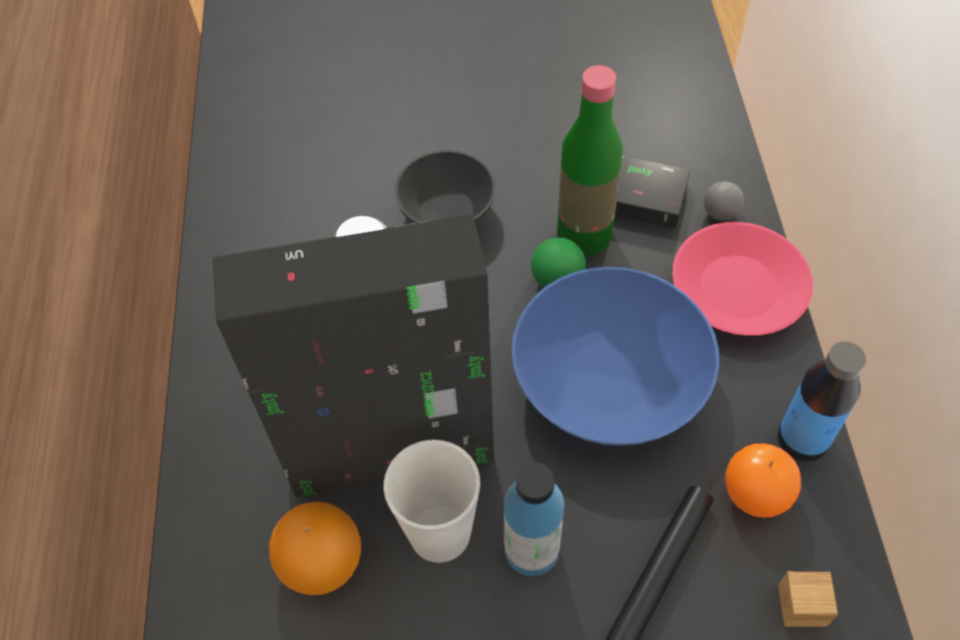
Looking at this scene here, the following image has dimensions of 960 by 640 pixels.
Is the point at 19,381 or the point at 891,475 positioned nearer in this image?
the point at 19,381

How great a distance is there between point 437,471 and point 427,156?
39.3cm

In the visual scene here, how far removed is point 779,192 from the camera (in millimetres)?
1818

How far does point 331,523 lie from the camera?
861 millimetres

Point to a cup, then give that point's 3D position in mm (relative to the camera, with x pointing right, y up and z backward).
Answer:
[434,497], at (-42, -162, -922)

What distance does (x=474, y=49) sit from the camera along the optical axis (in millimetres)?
1272

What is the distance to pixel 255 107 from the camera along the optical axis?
1.227m

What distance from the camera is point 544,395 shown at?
0.979m

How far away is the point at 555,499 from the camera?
806 millimetres

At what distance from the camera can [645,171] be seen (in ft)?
3.681

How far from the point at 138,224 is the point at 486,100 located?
517 millimetres

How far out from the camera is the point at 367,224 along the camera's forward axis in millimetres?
953

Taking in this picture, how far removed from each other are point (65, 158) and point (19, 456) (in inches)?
14.17

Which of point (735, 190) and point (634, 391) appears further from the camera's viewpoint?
point (735, 190)

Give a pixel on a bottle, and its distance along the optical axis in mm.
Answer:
[533,520], 804 mm

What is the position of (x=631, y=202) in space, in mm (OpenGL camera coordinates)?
(165, 128, -1098)

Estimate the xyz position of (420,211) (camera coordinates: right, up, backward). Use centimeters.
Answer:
(-6.6, 12.1, -112.6)

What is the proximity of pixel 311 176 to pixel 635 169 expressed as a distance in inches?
14.55
